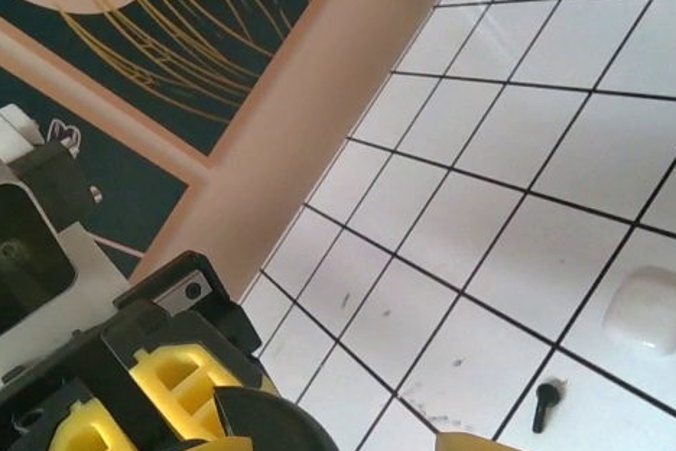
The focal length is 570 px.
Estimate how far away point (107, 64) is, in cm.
64.5
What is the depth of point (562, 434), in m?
0.358
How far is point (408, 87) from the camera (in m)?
0.679
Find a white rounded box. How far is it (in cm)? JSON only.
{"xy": [652, 311], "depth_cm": 35.4}
